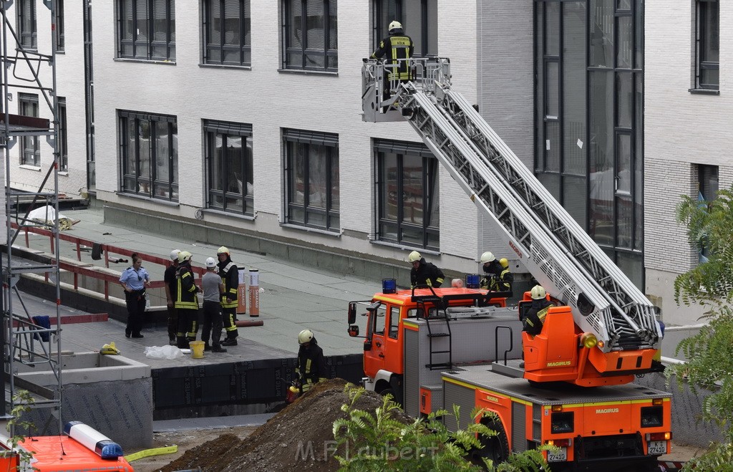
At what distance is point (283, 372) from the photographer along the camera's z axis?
2075 centimetres

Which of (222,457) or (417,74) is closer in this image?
(222,457)

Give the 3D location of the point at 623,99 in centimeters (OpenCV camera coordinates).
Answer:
(542, -289, 2627)

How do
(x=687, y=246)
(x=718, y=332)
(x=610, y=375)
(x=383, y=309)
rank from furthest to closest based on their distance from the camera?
(x=687, y=246), (x=383, y=309), (x=610, y=375), (x=718, y=332)

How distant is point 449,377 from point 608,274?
2.36 metres

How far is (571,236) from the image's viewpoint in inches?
628

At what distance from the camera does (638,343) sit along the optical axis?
14.5m

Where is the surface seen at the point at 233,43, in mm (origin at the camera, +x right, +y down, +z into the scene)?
(-3941, -5716, 36906)

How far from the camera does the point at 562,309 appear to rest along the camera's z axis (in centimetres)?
1460

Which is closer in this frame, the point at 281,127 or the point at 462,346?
the point at 462,346

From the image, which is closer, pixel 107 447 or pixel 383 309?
pixel 107 447

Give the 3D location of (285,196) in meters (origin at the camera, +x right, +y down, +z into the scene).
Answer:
(-2.27, -1.11, 35.12)

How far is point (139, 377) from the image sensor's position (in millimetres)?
18156

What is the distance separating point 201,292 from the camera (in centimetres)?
2488

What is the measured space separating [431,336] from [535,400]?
2.45 meters

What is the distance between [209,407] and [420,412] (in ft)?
16.8

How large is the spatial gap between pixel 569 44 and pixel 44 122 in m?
15.0

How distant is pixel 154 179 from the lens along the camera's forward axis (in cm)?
4103

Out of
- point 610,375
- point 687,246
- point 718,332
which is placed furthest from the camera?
point 687,246

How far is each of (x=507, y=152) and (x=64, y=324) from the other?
1146 cm

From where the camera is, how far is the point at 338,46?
32250 mm

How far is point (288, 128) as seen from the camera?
114ft

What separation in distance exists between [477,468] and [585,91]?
67.4 ft
